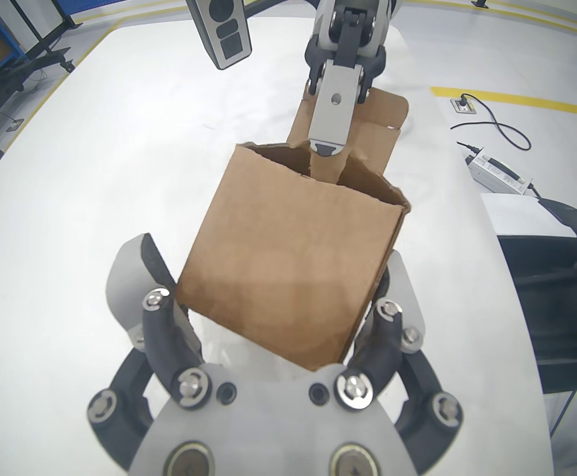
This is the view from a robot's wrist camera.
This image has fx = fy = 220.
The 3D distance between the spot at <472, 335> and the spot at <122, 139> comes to 41.1cm.
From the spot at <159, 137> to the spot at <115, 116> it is 9.0cm.
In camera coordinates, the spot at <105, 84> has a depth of 32.0cm.
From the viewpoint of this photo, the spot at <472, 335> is 15.8cm away.
